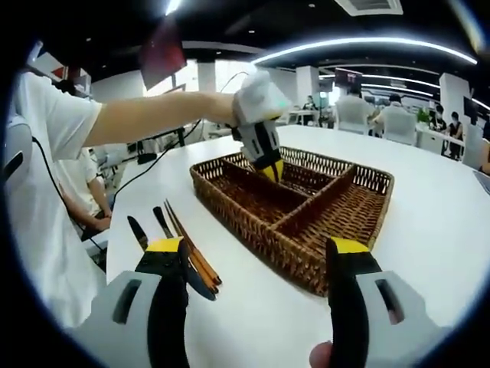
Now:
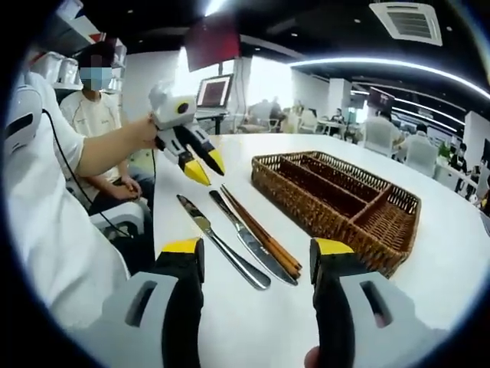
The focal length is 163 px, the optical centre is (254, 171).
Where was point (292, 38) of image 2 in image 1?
[250, 35]
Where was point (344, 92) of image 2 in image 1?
[312, 79]
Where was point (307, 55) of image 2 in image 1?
[268, 49]
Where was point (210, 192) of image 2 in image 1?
[154, 209]
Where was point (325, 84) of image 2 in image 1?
[291, 75]
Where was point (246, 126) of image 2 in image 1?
[218, 132]
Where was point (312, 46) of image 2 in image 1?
[272, 39]
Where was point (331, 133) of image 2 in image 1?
[305, 122]
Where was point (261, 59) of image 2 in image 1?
[224, 62]
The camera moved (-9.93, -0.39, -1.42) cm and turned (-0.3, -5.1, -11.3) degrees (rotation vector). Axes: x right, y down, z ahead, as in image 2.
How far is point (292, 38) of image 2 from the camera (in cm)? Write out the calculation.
In image 1: (250, 35)
Lens distortion: too large to triangulate
Depth: about 289.9 cm
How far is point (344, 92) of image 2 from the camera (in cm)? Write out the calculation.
In image 1: (312, 79)
Lens distortion: too large to triangulate
Depth: about 450.3 cm
